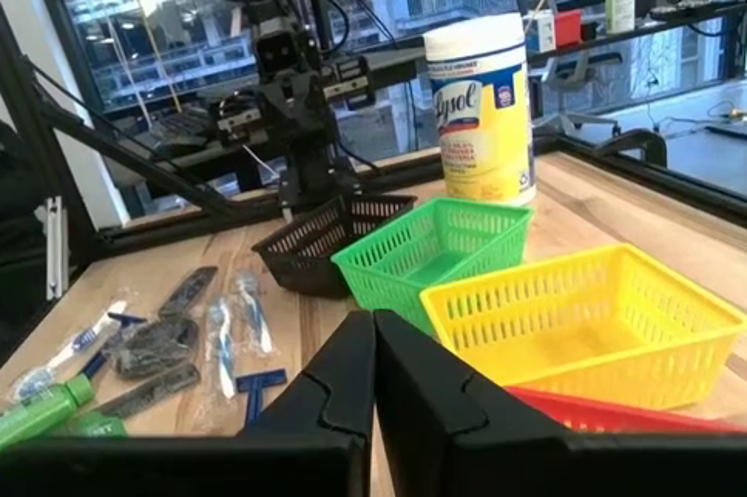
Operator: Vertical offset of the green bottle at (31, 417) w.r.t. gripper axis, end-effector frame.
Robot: down by 21.6 cm
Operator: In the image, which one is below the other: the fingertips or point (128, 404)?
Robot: point (128, 404)
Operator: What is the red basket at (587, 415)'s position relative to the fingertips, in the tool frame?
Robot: right by 10.6 cm / down by 9.7 cm / forward by 8.8 cm
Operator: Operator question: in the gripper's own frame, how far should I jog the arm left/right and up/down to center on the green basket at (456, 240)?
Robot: right by 12.1 cm / down by 12.8 cm
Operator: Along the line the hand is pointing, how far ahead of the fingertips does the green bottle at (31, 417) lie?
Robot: 22.7 cm
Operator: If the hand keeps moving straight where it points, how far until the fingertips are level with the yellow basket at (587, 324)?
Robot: 22.8 cm
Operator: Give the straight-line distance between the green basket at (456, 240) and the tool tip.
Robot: 43.9 cm
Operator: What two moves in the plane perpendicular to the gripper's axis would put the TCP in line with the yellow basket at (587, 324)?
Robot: right by 17.9 cm / down by 13.0 cm
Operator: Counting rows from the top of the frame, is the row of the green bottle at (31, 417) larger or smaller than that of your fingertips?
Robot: larger
